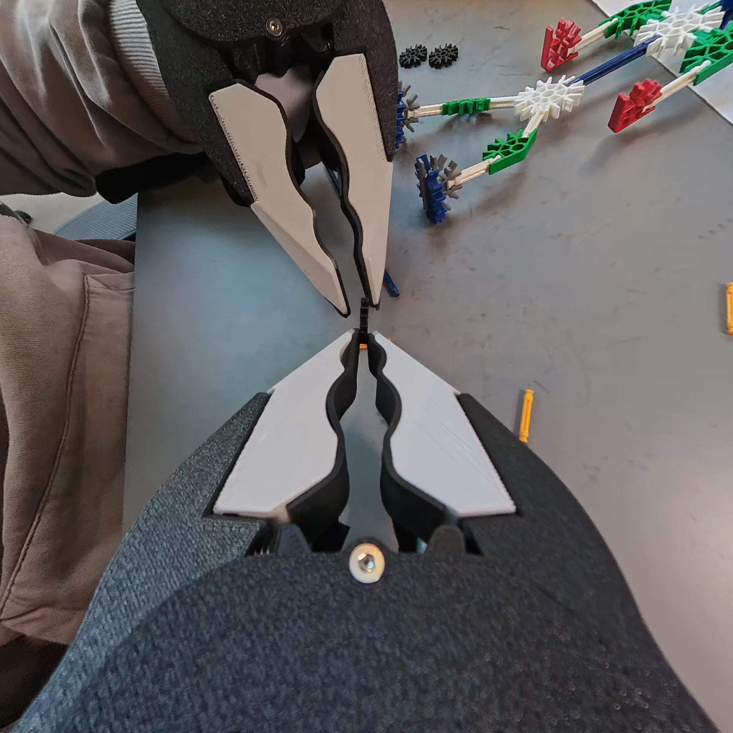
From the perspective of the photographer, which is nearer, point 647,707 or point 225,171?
point 647,707

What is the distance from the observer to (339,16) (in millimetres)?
122

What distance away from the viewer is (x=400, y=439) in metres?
0.08

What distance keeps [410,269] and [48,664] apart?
36.1cm

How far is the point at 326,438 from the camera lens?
3.18 inches

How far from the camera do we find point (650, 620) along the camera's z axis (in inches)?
4.65

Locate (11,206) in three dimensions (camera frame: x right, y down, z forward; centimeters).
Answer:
(-169.0, -76.2, 146.3)

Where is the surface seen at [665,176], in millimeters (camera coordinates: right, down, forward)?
(166, -105, 171)

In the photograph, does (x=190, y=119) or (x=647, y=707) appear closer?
(x=647, y=707)

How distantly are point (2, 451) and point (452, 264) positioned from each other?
277 millimetres

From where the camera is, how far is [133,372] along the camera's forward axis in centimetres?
22.8

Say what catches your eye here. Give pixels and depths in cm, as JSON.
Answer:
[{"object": "small black toothed connector", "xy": [364, 313], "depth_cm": 15.5}]

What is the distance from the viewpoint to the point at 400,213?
0.21m

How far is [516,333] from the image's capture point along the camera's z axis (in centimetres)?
16.6

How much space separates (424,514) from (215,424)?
0.554 ft

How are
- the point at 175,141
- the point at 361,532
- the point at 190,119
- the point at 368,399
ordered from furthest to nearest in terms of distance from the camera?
the point at 175,141, the point at 368,399, the point at 361,532, the point at 190,119

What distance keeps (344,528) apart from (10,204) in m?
2.31

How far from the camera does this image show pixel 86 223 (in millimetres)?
409
